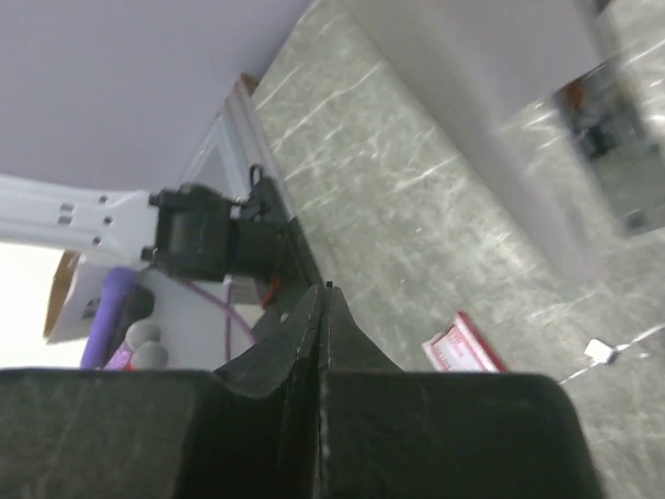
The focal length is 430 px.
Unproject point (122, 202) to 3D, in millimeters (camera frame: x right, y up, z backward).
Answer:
(-177, 40, -363)

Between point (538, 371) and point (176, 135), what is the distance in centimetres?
60.6

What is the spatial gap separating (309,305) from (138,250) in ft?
0.96

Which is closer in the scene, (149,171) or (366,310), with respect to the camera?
(366,310)

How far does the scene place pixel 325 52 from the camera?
19.26 inches

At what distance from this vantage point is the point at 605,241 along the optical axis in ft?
0.82

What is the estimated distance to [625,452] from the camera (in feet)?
0.75

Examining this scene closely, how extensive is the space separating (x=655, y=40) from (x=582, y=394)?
0.697 ft

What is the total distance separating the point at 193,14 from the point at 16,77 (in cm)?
23.0

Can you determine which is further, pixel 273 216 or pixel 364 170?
pixel 273 216

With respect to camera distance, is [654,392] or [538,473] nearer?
[538,473]

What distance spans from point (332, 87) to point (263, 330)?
28.1 centimetres

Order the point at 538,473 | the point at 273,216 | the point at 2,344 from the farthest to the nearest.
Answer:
the point at 2,344 → the point at 273,216 → the point at 538,473

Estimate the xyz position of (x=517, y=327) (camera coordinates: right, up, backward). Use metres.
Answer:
(0.122, -0.051, -0.282)

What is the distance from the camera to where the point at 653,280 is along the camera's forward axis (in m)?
0.23

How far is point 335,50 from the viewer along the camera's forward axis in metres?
0.48

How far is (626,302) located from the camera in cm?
23.8

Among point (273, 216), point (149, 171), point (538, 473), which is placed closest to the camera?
point (538, 473)

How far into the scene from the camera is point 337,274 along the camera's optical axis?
41.9 cm

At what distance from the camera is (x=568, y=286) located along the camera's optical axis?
0.26 meters

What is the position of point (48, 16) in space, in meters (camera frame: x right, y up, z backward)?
(-0.327, 0.268, -0.493)

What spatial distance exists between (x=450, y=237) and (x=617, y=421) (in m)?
0.16

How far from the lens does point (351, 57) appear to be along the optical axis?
1.490 feet
